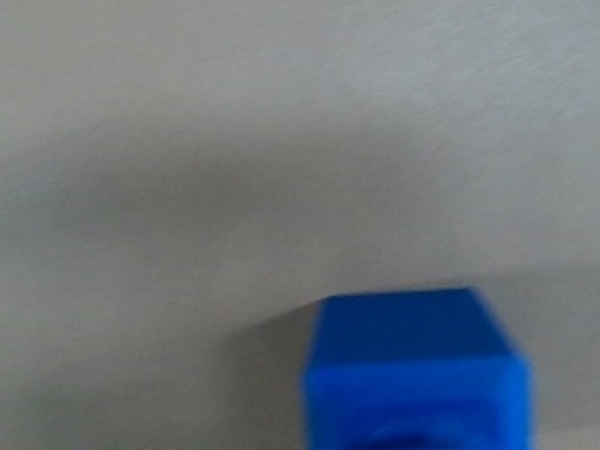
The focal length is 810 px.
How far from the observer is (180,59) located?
23.3cm

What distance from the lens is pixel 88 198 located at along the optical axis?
240 mm

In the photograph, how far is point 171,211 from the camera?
23.8cm

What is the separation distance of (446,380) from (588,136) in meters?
0.097

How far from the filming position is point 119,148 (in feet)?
0.780

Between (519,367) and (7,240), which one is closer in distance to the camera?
(519,367)

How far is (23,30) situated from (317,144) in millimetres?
91

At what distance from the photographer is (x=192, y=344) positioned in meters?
0.242

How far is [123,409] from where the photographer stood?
0.247 m

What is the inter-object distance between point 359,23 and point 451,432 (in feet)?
0.390

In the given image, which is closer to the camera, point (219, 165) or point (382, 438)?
point (382, 438)

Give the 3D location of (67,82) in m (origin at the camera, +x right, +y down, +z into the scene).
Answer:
(-0.067, -0.041, 0.237)

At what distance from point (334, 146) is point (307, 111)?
13 millimetres

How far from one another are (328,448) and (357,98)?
0.104 meters

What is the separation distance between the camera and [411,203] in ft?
0.760

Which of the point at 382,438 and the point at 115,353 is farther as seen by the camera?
the point at 115,353

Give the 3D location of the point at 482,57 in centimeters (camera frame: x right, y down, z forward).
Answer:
(5.2, -4.7, 22.5)

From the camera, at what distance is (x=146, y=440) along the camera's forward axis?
0.810 feet

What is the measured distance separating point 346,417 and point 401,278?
0.074 meters

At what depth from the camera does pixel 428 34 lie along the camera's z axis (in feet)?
0.741

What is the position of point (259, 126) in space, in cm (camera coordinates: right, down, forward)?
(-1.1, -2.9, 23.3)
